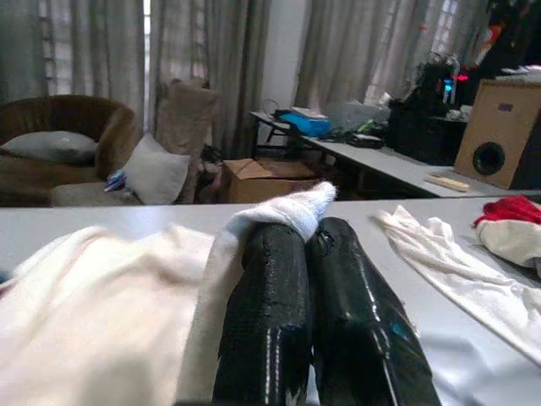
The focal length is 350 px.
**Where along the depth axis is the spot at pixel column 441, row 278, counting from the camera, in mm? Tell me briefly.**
It's about 516 mm away.

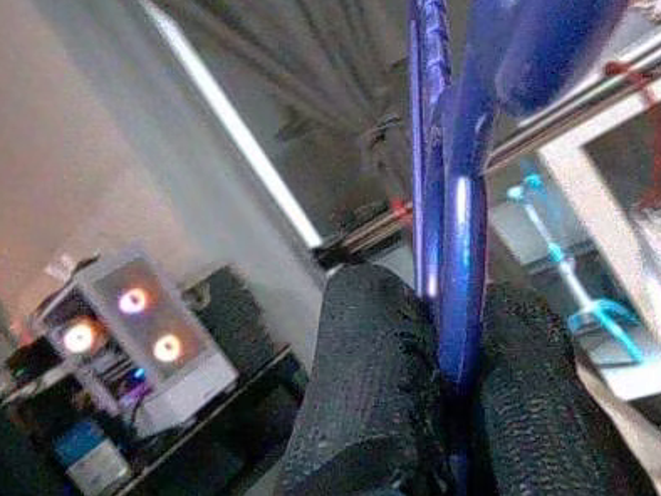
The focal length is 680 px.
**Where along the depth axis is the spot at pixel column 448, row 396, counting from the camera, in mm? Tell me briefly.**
It's about 71 mm away.

